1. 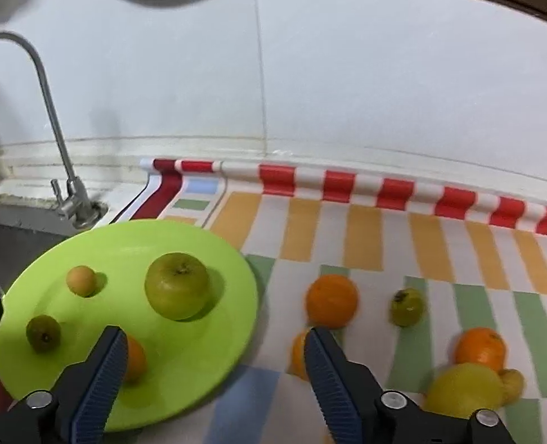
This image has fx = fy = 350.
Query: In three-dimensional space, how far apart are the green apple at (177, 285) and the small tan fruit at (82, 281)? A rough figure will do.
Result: 4 inches
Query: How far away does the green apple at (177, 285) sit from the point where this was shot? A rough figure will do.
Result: 9 inches
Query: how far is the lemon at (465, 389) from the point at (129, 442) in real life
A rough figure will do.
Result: 8 inches
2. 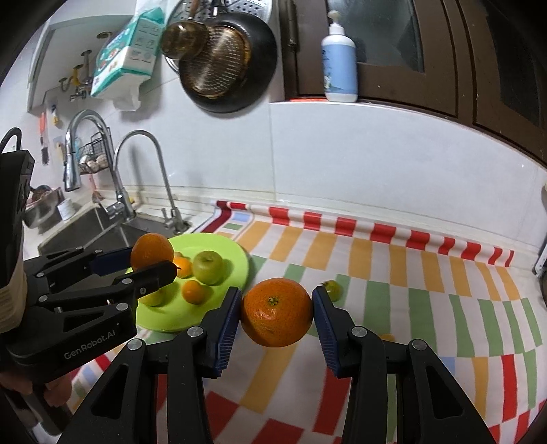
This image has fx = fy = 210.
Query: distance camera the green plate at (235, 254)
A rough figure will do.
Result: 13 inches
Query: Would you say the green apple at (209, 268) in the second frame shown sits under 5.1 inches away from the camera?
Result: no
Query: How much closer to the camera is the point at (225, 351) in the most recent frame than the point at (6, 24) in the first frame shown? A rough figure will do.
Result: 11 inches
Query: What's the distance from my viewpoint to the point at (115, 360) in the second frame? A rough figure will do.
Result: 2 inches
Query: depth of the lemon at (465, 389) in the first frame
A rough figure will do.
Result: 6 inches
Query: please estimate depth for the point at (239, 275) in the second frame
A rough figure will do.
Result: 12 inches
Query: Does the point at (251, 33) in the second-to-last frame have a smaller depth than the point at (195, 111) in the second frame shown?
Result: yes
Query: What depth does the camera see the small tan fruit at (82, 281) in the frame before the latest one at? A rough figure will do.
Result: 10 inches
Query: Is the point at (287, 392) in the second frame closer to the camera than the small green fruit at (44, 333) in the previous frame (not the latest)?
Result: yes
